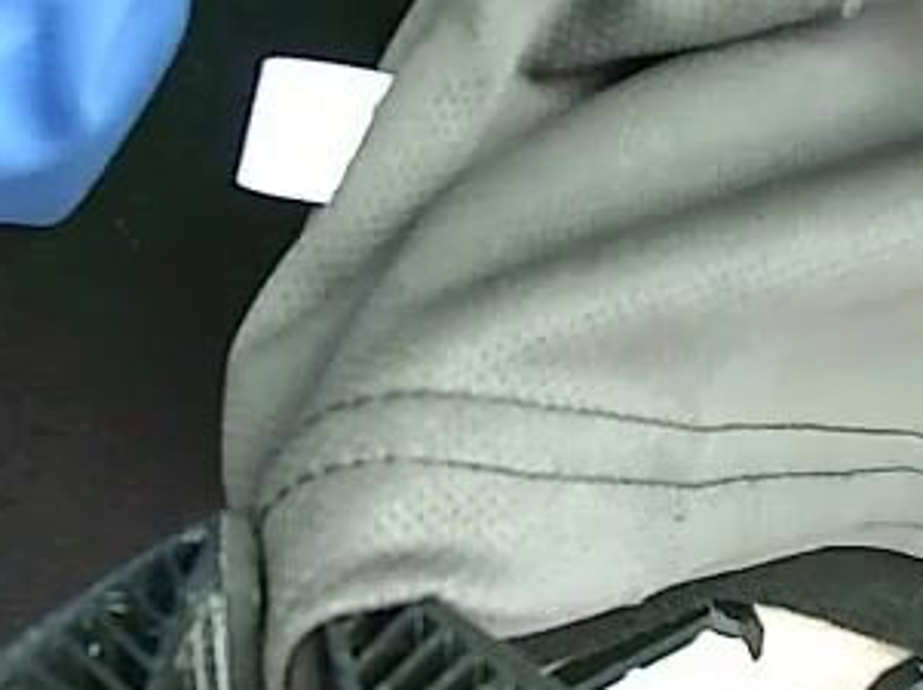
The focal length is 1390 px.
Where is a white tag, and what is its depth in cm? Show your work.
Pixel: (311, 118)
Edge pixels: (297, 198), (328, 64)
Span in pixels = sqrt((328 - 297)**2 + (198 - 64)**2) = 138 px
Physical span ~ 2.0 cm
Distance = focal length * physical span / span in pixels = 1390 * 2.0 / 138 = 20.1 cm
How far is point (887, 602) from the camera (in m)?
0.285
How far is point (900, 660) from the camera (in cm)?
29.3
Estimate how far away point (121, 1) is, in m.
0.134
